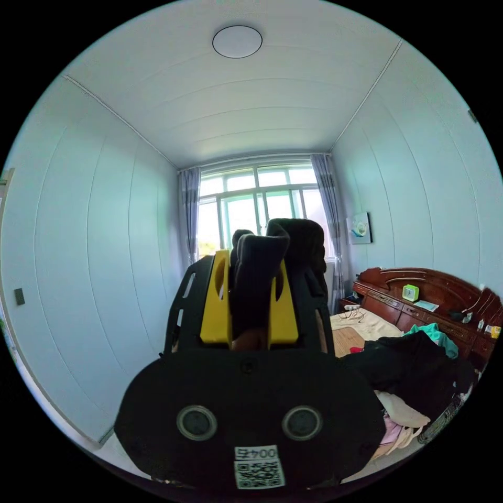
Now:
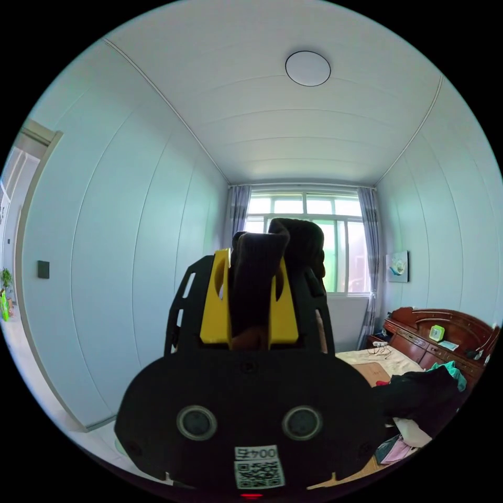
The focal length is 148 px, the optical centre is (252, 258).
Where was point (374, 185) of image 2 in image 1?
[329, 151]
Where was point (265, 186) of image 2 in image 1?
[214, 165]
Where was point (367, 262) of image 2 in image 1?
[327, 227]
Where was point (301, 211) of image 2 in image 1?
[253, 186]
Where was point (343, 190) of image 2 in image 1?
[296, 159]
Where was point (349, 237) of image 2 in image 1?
[306, 204]
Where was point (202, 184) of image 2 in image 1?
[147, 174]
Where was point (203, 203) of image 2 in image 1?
[151, 194]
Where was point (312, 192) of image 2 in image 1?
[263, 164]
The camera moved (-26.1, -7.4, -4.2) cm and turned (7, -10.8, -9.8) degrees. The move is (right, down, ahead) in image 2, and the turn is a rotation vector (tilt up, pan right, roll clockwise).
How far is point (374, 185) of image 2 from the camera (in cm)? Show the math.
Same point in image 1: (329, 151)
Lens distortion: too large to triangulate
Estimated depth ≈ 261.2 cm
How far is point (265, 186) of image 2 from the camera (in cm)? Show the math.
Same point in image 1: (214, 165)
Lens distortion: too large to triangulate
Estimated depth ≈ 355.0 cm
